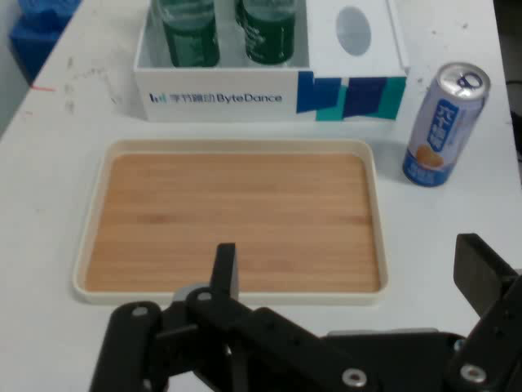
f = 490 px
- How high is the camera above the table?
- About 44.6cm.
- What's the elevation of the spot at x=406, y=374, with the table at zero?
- About 33.8cm.
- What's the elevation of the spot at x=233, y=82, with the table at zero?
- About 6.4cm.
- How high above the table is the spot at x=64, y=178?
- About 0.0cm.
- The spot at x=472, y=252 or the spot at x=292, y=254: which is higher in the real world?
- The spot at x=472, y=252.
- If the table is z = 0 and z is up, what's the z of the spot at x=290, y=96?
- About 4.2cm.
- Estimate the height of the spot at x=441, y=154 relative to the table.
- About 5.7cm.
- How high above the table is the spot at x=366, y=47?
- About 7.0cm.
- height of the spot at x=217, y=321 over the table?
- About 32.6cm.
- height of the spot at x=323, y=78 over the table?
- About 7.1cm.
